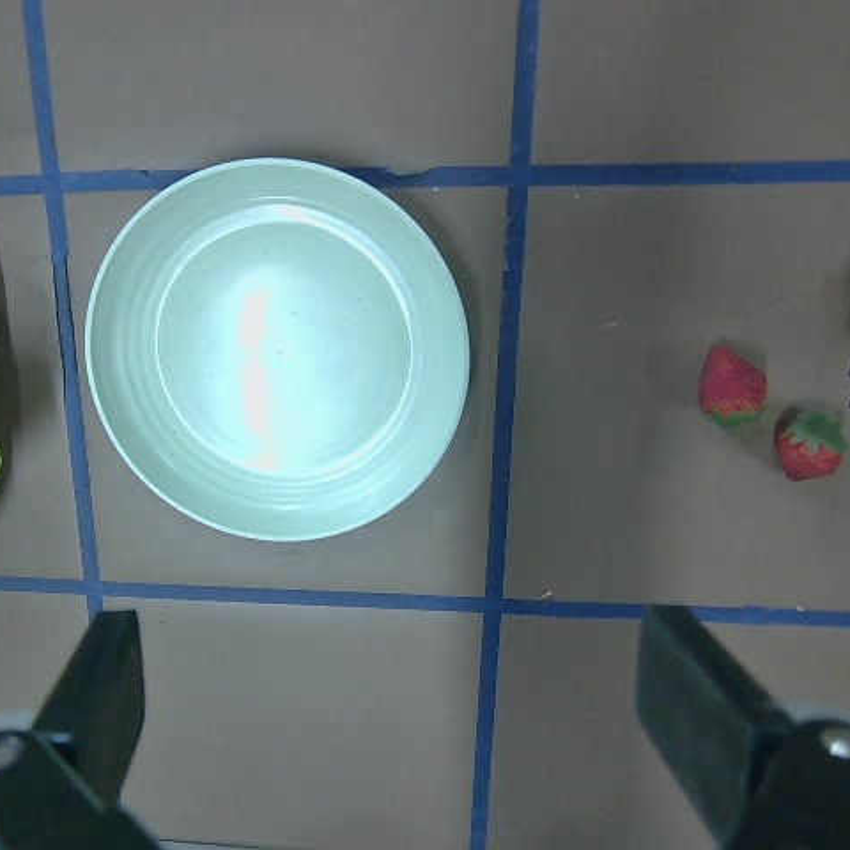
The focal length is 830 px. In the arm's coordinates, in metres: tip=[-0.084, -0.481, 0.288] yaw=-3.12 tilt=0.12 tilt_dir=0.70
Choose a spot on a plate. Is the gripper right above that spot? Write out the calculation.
Plate: at (277, 335)
Where the gripper would land: (414, 346)
Error right in the image ≈ -0.072 m
Error up in the image ≈ 0.005 m
Image right, in the arm's axes = (cos(yaw), sin(yaw)) = (cos(-3.12), sin(-3.12)) = (-1.000, -0.022)
Image up, in the arm's axes = (-sin(yaw), cos(yaw)) = (0.022, -1.000)
Move = error right × image right + error up × image up = -0.072 × (-1.000, -0.022) + 0.005 × (0.022, -1.000) = (0.072, -0.003) m
New position = tip + move = (-0.084, -0.481) + (0.072, -0.003) = (-0.012, -0.484) m
Distance to move = √(0.072² + (-0.003)²) = 0.072 m
Lined up (within 0.02 m)? 0.072 ≥ 0.02, so no
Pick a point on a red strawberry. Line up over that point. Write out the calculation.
Red strawberry: at (734, 388)
Where the gripper would land: (414, 346)
Error right in the image ≈ 0.153 m
Error up in the image ≈ -0.017 m
Image right, in the arm's axes = (cos(yaw), sin(yaw)) = (cos(-3.12), sin(-3.12)) = (-1.000, -0.022)
Image up, in the arm's axes = (-sin(yaw), cos(yaw)) = (0.022, -1.000)
Move = error right × image right + error up × image up = 0.153 × (-1.000, -0.022) + (-0.017) × (0.022, -1.000) = (-0.153, 0.014) m
New position = tip + move = (-0.084, -0.481) + (-0.153, 0.014) = (-0.237, -0.467) m
Distance to move = √((-0.153)² + 0.014²) = 0.154 m
Already lined up (within 0.02 m)? 0.154 ≥ 0.02, so no
